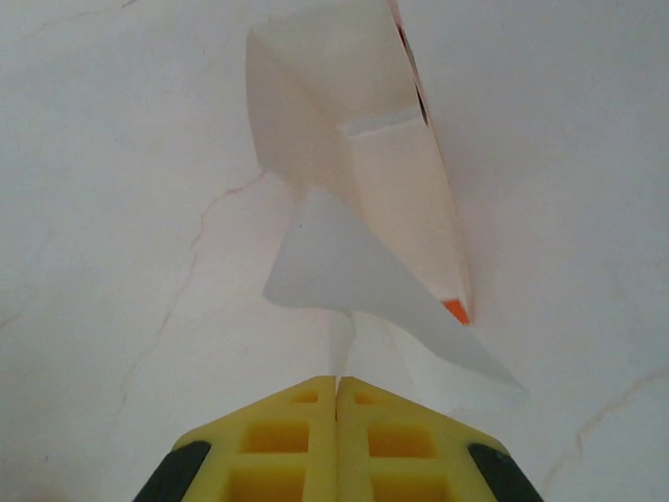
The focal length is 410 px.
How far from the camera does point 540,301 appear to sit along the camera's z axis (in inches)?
9.40

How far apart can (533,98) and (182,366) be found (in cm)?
28.2

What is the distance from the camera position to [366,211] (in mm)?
259

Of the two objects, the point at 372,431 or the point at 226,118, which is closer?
the point at 372,431

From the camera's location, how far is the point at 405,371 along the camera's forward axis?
0.808 feet

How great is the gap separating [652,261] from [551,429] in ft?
0.36

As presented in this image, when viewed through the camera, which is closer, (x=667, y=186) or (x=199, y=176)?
(x=667, y=186)

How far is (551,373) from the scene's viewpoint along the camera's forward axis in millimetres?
234

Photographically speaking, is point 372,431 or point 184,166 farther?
point 184,166

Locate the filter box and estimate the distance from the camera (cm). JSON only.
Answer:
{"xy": [345, 146], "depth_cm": 25.9}

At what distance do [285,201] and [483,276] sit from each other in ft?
0.43

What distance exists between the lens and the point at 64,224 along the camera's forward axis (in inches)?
11.84

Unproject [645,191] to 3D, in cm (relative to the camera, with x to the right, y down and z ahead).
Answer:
(18.0, -3.4, 23.4)

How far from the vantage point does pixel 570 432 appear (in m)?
0.23

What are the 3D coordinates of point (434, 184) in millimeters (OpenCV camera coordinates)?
(63, -41, 253)

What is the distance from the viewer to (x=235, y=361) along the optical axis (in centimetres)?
26.8

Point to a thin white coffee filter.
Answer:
(355, 282)

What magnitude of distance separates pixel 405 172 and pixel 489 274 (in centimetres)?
8.1

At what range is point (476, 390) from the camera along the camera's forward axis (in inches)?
9.42
